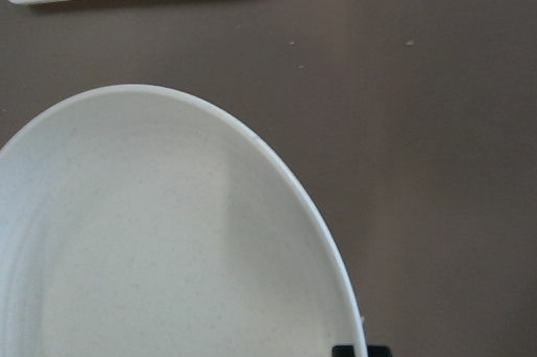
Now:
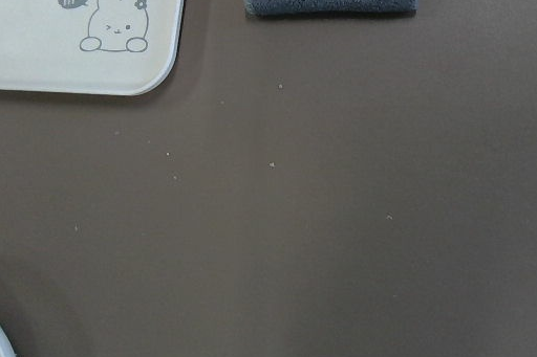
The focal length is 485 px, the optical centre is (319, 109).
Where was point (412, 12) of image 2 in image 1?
out of view
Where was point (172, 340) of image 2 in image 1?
[422, 229]
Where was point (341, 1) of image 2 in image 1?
out of view
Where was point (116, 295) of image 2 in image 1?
[341, 177]
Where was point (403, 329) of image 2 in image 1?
out of view
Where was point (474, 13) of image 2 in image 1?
out of view
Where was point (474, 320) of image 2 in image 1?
out of view
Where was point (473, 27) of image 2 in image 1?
out of view
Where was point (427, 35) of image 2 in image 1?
out of view
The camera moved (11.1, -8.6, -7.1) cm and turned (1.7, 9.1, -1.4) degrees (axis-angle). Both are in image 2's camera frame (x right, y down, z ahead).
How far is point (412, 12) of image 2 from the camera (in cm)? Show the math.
In image 1: out of view, so can't triangulate
Depth ≈ 33.3 cm
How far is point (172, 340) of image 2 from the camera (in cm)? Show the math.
In image 1: (422, 229)
Lens distortion: small
Corrected for the turn = (422, 229) rotated by (-1.7, -9.1, 1.4) degrees = (341, 243)
Disparity in x = 341 - 172 = 169 px
Pixels from centre = 341 - 319 = 22 px
Depth = (focal length · move right - pixels from centre · move ahead) / disparity = (485 · 11.1 - 22 · (-7.1)) / 169 = (5383.5 - (-156.2)) / 169 = 5539.7 / 169 = 32.8 cm
